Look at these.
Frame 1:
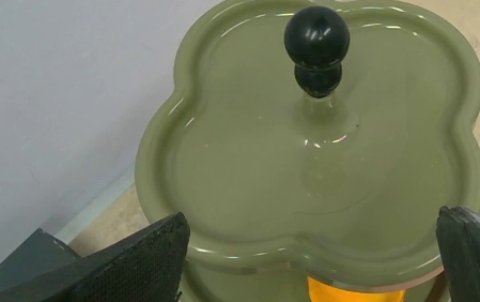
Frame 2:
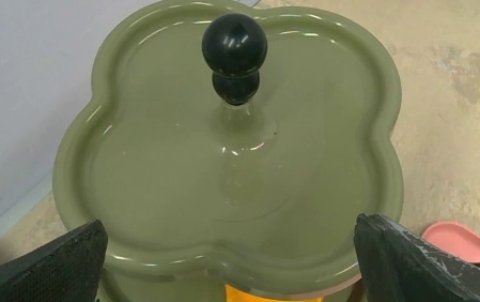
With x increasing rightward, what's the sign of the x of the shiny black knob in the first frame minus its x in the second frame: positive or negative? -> positive
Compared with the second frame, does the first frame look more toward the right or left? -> left
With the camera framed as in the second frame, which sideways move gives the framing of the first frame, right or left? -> left
